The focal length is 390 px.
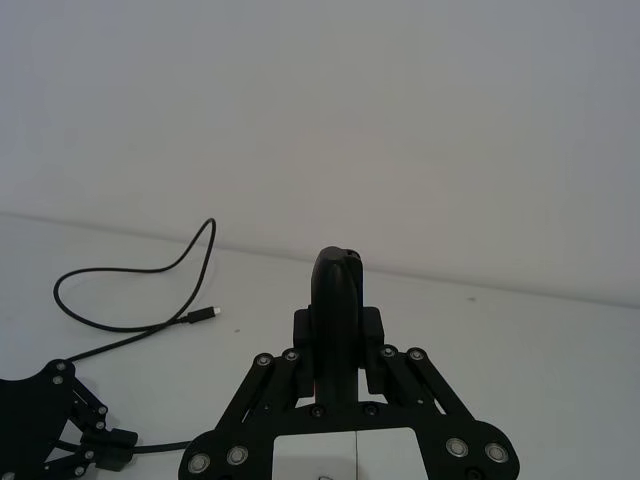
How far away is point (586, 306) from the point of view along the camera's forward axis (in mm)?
454

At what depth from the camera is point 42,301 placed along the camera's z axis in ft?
1.456

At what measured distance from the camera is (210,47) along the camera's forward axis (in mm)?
467

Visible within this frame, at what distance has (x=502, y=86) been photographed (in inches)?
16.70

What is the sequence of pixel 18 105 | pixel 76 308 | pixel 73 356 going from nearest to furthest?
pixel 73 356 → pixel 76 308 → pixel 18 105

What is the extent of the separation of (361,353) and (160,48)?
479mm

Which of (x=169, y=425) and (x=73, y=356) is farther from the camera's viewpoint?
(x=73, y=356)

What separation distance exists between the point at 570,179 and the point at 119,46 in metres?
0.571

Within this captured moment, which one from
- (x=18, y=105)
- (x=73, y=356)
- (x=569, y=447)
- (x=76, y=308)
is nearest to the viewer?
(x=569, y=447)

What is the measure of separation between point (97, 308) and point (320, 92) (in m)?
0.354

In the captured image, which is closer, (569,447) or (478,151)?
(569,447)

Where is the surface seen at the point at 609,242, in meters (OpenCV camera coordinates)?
(0.350, 0.003, 0.474)

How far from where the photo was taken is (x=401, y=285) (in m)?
0.476

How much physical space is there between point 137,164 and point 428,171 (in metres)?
0.407

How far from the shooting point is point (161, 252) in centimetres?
54.7

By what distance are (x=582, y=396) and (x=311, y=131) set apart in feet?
1.289

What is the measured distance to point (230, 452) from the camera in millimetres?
103

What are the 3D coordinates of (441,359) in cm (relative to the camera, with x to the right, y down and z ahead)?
(11.4, 11.4, 37.3)

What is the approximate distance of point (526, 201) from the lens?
0.476 m

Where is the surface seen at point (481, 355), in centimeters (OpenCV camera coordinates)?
(15.5, 11.2, 37.9)

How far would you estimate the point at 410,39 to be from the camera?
421 mm

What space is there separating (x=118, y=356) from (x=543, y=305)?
463mm

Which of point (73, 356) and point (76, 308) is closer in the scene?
point (73, 356)
